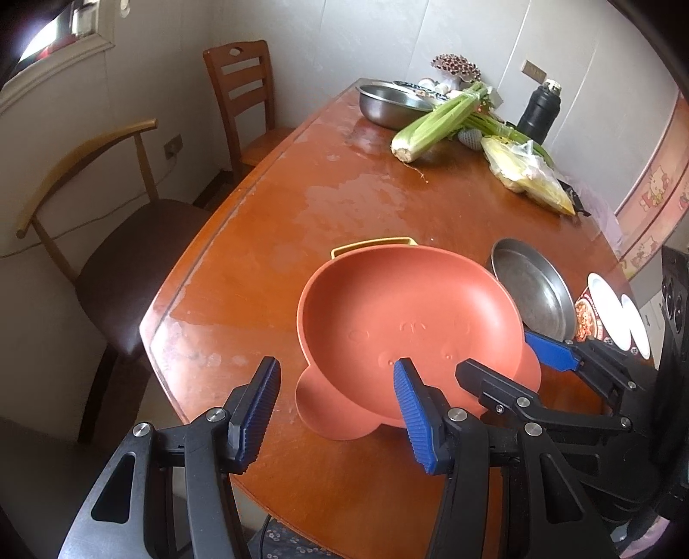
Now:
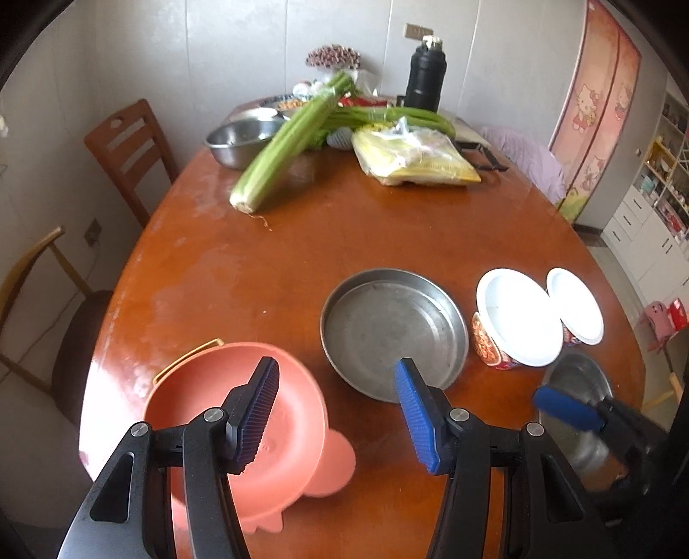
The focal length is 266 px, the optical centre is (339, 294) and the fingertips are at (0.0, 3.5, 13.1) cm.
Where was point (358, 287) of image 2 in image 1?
[505, 251]
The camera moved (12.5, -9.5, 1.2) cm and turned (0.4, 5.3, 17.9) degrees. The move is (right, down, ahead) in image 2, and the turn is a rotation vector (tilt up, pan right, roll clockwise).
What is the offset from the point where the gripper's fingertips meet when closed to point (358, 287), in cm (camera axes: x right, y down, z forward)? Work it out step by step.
Same point in image 1: (505, 251)
Lens distortion: too large to triangulate
Depth ≈ 27.0 cm
Right of the camera = (x − centre x) × depth / focal length = (358 − 339) × 27.0 / 266 = 1.9 cm
Down from the camera = (y − centre y) × depth / focal length = (287 − 294) × 27.0 / 266 = -0.7 cm
Offset = (right, down, depth) − fingertips = (1.9, -0.7, 27.0) − (0.0, 3.5, 13.1) = (1.9, -4.2, 13.9) cm
Is that point where the fingertips would close? no
